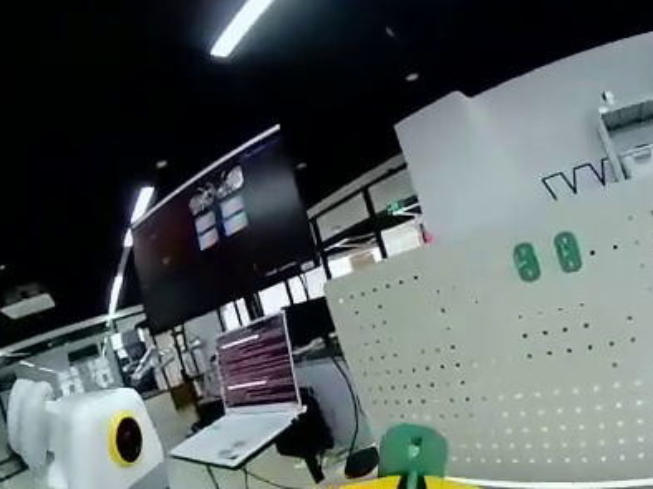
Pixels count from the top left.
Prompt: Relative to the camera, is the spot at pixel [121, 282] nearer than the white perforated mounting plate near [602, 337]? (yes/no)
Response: No.

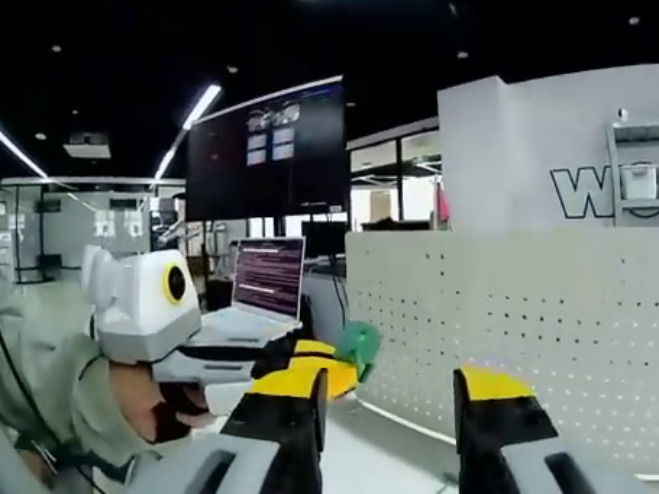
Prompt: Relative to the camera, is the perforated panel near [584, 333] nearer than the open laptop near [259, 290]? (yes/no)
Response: Yes.

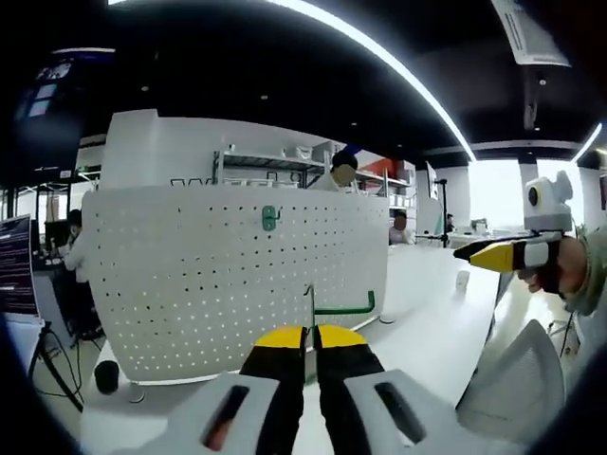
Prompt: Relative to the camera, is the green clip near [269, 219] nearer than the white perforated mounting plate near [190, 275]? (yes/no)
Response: No.

